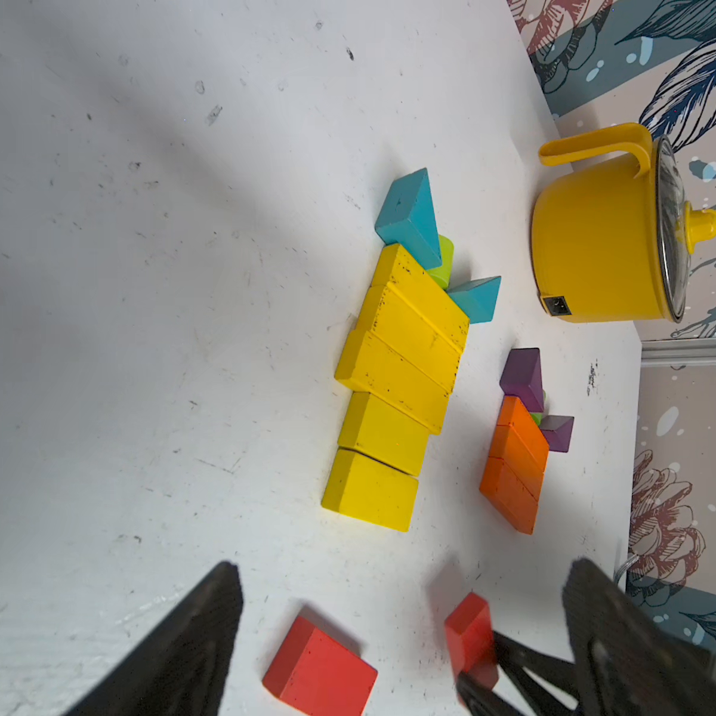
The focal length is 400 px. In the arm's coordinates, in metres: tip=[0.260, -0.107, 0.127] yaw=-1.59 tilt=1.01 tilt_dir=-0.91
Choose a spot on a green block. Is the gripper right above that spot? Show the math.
Green block: pixel (441, 274)
Going straight down, the gripper lands at: (189, 498)
Offset right in the image ≈ 0.157 m
Offset up in the image ≈ 0.116 m
Image right, in the arm's axes = (cos(yaw), sin(yaw)) = (cos(-1.59), sin(-1.59)) = (-0.019, -1.000)
Image up, in the arm's axes = (-sin(yaw), cos(yaw)) = (1.000, -0.019)
Move = offset right * image right + offset up * image up = 0.157 * (-0.019, -1.000) + 0.116 * (1.000, -0.019) = (0.113, -0.159) m
Target = tip + move = (0.260, -0.107) + (0.113, -0.159) = (0.373, -0.266) m
Distance to move = sqrt(0.113^2 + (-0.159)^2) = 0.195 m
Lined up (within 0.02 m)? 0.195 >= 0.02, so no
